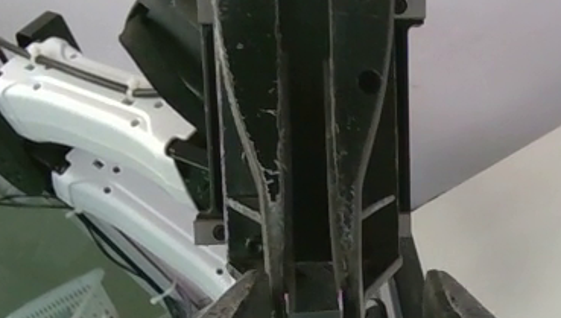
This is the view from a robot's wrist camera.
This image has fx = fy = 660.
Query: Say how far the surface at 282,216 is from the surface at 543,273. Reply in plain English.
Result: Straight-line distance, the surface at 282,216 to the surface at 543,273: 466 mm.
Query: Is the surface at 326,270 or is the surface at 0,87 the farther one from the camera? Use a full sentence.
Result: Between the surface at 326,270 and the surface at 0,87, the more distant from the lens is the surface at 0,87.
Query: I'd like to know which is nearer the camera: the surface at 282,216 or the surface at 543,273. Use a full sentence.
Result: Out of the surface at 282,216 and the surface at 543,273, closest to the camera is the surface at 282,216.
Query: Give the depth of the surface at 192,197 relative to the camera. Use a full sentence.
Result: The surface at 192,197 sits 386 mm from the camera.
Query: How long would a straight line from the surface at 400,95 to the surface at 326,270 be? Use a full sentence.
Result: As the crow flies, the surface at 400,95 to the surface at 326,270 is 90 mm.
Query: Report the depth value at the surface at 400,95. Use a full sentence.
Result: The range from the camera to the surface at 400,95 is 226 mm.
Query: What distance is there between the surface at 192,197 and the surface at 0,87? Use a full sentence.
Result: distance from the surface at 192,197 to the surface at 0,87 is roughly 173 mm
